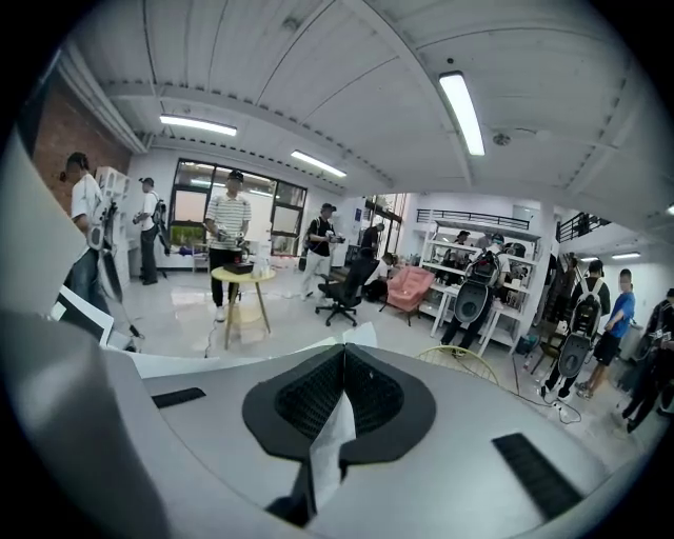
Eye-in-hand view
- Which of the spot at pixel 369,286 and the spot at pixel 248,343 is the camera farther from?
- The spot at pixel 369,286
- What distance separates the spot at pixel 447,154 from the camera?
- Around 6.3 ft
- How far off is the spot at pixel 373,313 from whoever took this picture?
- Around 8.6 ft
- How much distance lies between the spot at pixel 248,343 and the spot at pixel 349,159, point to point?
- Around 10.8 ft
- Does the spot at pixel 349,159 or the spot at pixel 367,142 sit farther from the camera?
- The spot at pixel 349,159
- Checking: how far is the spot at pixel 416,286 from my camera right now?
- Around 8.6 ft
